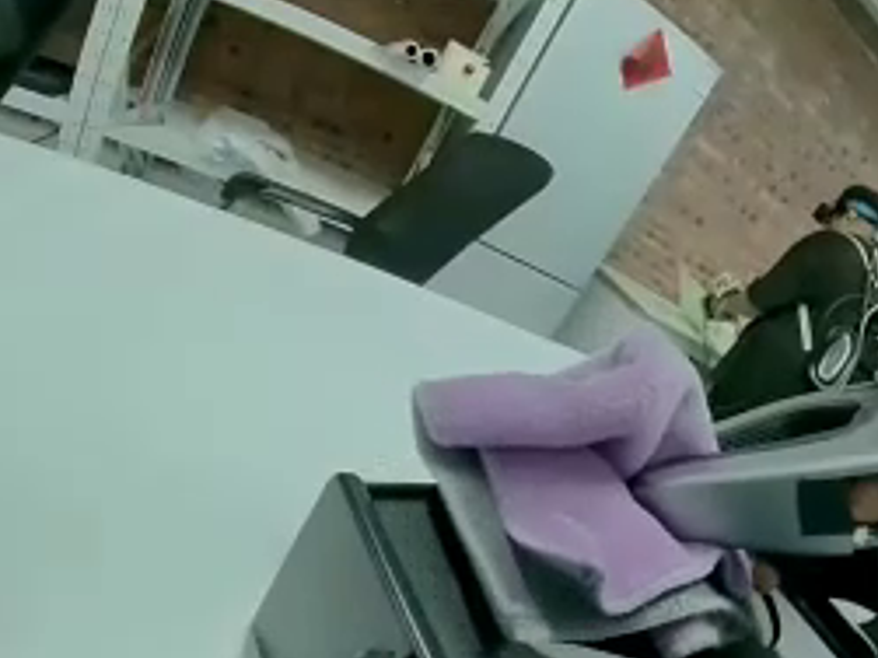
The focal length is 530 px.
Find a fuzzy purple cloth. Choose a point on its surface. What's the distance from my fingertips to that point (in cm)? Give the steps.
Where the fingertips would meet: at (480, 636), depth: about 11.0 cm
Fuzzy purple cloth: at (564, 439), depth: about 16.6 cm
Forward = object depth - fingertip depth = 16.6 - 11.0 = 5.6 cm
Right of the fingertips: about 3.1 cm
Down from the fingertips: about -3.8 cm
Straight-line distance = sqrt(forward^2 + right^2 + down^2) = sqrt(5.6^2 + 3.1^2 + (-3.8)^2) = 7.4 cm
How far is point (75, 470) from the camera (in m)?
0.195
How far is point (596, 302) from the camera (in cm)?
225.5
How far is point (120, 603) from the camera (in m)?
0.164
